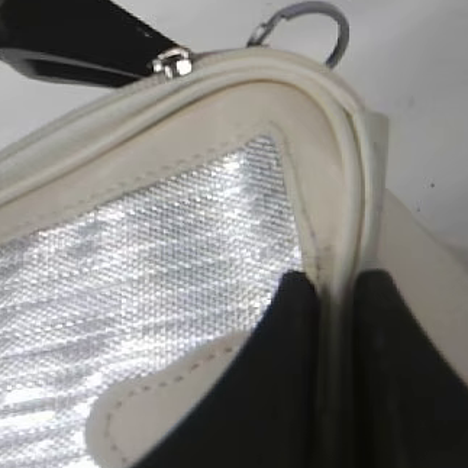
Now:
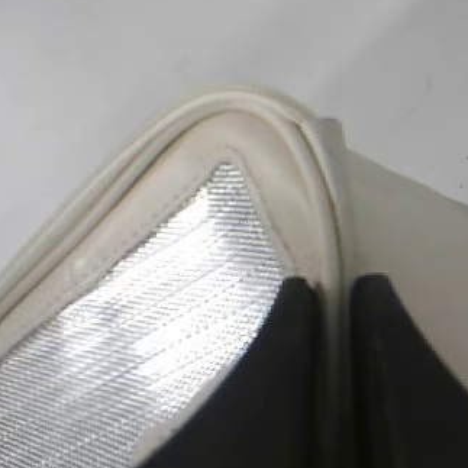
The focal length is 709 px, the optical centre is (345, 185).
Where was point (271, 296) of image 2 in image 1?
[278, 281]
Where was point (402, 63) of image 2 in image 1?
[405, 80]
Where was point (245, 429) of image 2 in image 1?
on the gripper
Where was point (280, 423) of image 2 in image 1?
on the gripper
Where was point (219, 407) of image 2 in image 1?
on the gripper
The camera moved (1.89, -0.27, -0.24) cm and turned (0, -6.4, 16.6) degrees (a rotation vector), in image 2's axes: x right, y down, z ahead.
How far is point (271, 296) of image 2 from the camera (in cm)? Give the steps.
Match in image 1: (278, 281)
Lens distortion: small
Without the rotation = (278, 281) rotated by (0, 6.4, -16.6) degrees = (386, 285)
Shift in x = 386 - 271 = 115 px
Pixels from centre = 386 - 345 = 41 px
Depth = (focal length * move right - pixels from centre * move ahead) / shift = (709 * 1.89 - 41 * (-0.24)) / 115 = (1340.01 - (-9.84)) / 115 = 1349.85 / 115 = 11.7 cm
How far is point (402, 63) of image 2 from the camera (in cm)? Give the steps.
Match in image 1: (405, 80)
Lens distortion: small
Without the rotation = (405, 80) rotated by (0, 6.4, -16.6) degrees = (452, 54)
Shift in x = 452 - 402 = 50 px
Pixels from centre = 452 - 345 = 107 px
Depth = (focal length * move right - pixels from centre * move ahead) / shift = (709 * 1.89 - 107 * (-0.24)) / 50 = (1340.01 - (-25.68)) / 50 = 1365.69 / 50 = 27.3 cm
